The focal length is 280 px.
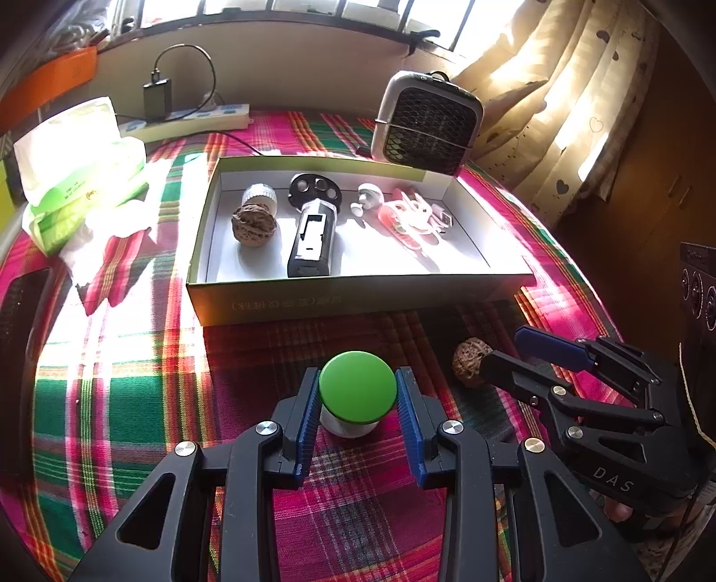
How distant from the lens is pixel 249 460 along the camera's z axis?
6.2 centimetres

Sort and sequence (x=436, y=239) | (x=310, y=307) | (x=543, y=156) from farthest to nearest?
(x=543, y=156) → (x=436, y=239) → (x=310, y=307)

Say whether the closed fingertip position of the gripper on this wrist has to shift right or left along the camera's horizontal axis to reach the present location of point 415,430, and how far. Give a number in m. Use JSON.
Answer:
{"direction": "right", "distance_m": 0.018}

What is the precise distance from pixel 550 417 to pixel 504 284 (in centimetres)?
12.1

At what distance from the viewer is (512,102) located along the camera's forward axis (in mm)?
400

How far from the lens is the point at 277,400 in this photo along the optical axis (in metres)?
0.128

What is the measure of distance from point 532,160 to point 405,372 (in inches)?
30.99

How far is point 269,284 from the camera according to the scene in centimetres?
12.6

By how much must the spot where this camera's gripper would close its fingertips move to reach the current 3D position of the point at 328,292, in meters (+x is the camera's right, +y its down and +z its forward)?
(-0.015, -0.041, 0.013)

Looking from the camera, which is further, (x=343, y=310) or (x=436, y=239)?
(x=436, y=239)

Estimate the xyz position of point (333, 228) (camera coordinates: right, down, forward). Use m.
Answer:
(-0.017, -0.055, 0.194)

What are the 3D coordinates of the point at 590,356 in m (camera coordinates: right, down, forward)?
(0.148, 0.033, 0.126)

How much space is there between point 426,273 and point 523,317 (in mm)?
127

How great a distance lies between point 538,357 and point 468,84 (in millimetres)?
601

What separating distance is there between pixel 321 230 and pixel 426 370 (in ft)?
0.363

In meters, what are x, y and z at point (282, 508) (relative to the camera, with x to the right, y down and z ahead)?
(-0.034, 0.092, 0.096)

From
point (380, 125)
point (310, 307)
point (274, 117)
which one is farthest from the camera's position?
point (274, 117)

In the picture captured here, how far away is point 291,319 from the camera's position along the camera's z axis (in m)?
0.157

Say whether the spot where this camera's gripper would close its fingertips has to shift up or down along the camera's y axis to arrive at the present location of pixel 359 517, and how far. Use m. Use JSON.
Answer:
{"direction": "down", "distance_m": 0.065}

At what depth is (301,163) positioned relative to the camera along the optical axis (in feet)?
0.717

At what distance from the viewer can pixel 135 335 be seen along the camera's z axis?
4.85 inches

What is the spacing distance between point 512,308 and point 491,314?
3.2 centimetres

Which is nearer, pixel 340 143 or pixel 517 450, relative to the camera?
pixel 517 450

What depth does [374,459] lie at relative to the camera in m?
0.121

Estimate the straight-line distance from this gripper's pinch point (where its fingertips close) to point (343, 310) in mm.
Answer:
45

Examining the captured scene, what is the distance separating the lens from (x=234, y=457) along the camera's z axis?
6.2 cm

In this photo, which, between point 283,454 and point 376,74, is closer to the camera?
point 283,454
